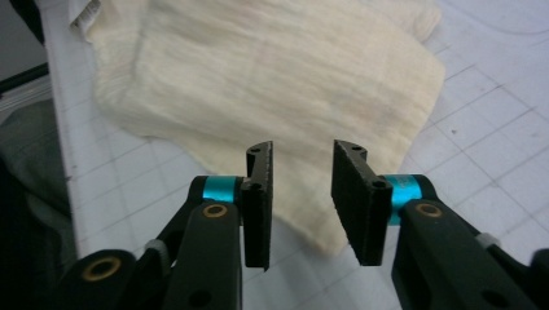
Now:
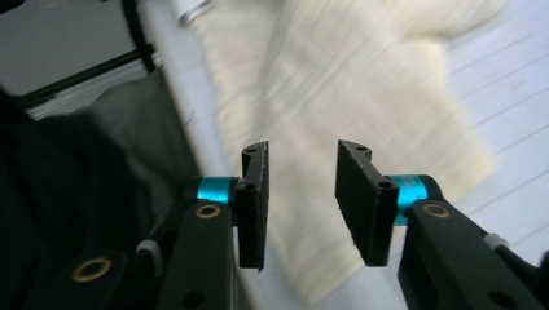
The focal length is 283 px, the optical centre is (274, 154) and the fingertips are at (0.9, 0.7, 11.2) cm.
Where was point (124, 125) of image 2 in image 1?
[29, 158]
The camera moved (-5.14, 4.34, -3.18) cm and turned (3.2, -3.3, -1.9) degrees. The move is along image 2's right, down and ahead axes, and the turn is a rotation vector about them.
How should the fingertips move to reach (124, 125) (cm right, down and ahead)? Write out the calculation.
Same point in image 1: (29, 158)
Lens distortion: small
With the camera's turn undone = (29, 158) rotated by (-3.2, 3.3, 1.9) degrees = (56, 166)
Shift in x = 56 - 124 = -68 px
Pixels from centre = 56 - 274 = -218 px
Depth = (focal length * move right - pixels from centre * move ahead) / shift = (283 * (-5.14) - (-218) * (-3.18)) / (-68) = (-1454.62 - 693.24) / (-68) = -2147.86 / (-68) = 31.6 cm
Right of the camera = (x - centre x) * depth / focal length = (124 - 274) * 31.6 / 283 = -16.7 cm
Down from the camera = (y - centre y) * depth / focal length = (125 - 154) * 31.6 / 283 = -3.2 cm
Offset = (right, down, depth) - fingertips = (-16.7, -3.2, 31.6) - (0.9, 0.7, 11.2) = (-17.6, -3.9, 20.4) cm
Between the fingers? no
